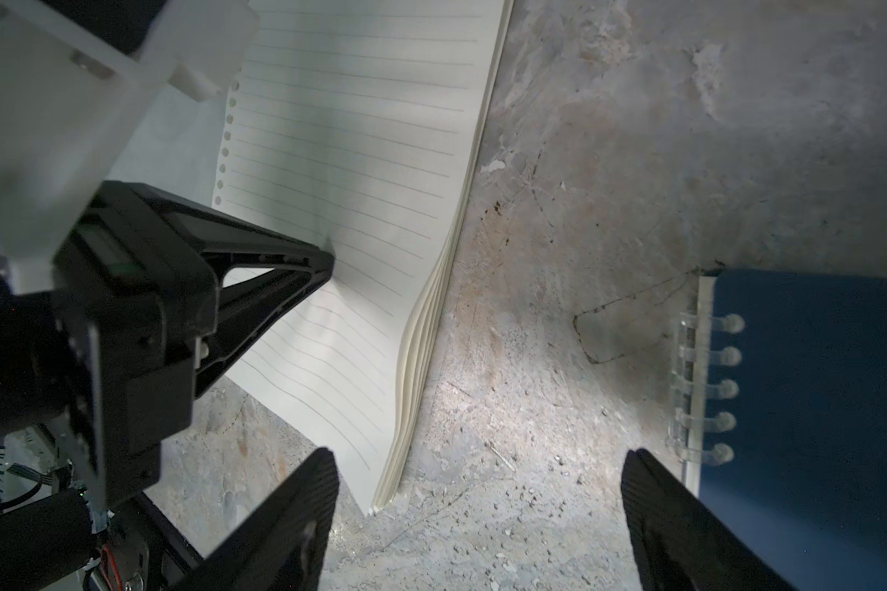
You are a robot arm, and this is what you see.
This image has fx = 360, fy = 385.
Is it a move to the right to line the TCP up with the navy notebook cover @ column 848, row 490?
yes

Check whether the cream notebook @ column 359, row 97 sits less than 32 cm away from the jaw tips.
yes

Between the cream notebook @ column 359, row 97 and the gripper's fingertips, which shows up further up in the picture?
the cream notebook @ column 359, row 97

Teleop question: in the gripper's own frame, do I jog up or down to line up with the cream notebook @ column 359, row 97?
up

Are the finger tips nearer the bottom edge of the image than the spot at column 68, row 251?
yes

